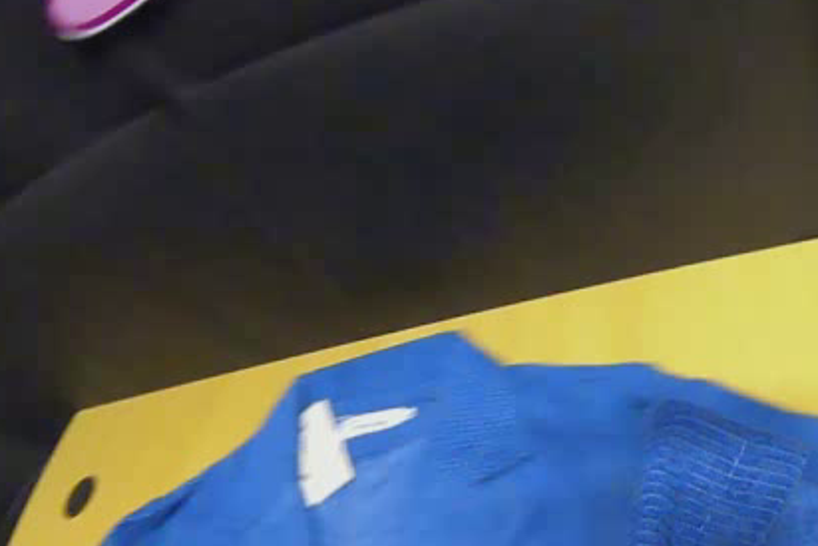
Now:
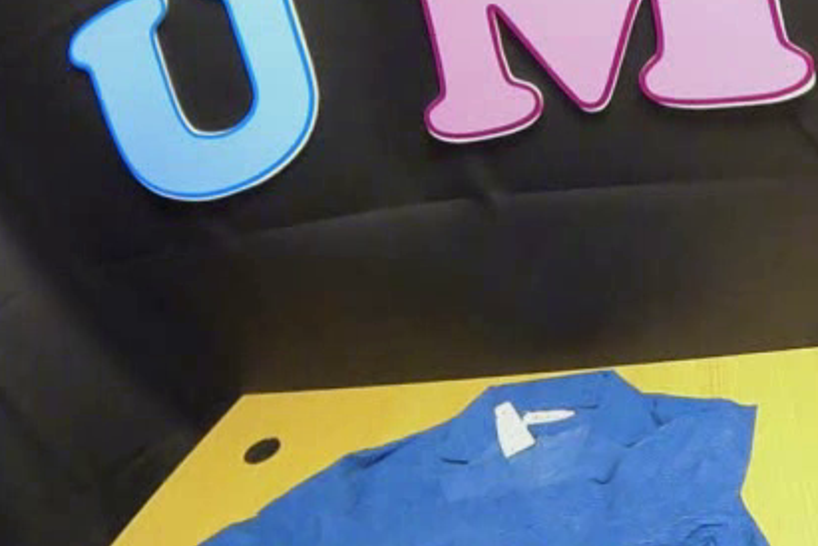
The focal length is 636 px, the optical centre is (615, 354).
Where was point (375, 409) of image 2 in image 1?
[191, 420]
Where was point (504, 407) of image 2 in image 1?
[315, 411]
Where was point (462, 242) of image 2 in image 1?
[179, 172]
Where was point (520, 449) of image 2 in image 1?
[332, 489]
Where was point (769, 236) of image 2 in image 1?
[683, 51]
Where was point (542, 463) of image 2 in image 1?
[360, 514]
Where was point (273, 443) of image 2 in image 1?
[90, 484]
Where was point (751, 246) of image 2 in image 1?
[652, 74]
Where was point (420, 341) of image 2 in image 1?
[201, 322]
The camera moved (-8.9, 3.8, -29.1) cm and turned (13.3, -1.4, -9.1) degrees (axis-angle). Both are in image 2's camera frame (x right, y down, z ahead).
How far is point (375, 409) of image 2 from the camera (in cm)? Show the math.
In image 1: (191, 420)
Lens distortion: too large to triangulate
Depth by eye ≈ 73.9 cm
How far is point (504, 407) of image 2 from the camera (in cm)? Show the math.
In image 1: (315, 411)
Lens distortion: too large to triangulate
Depth by eye ≈ 68.5 cm
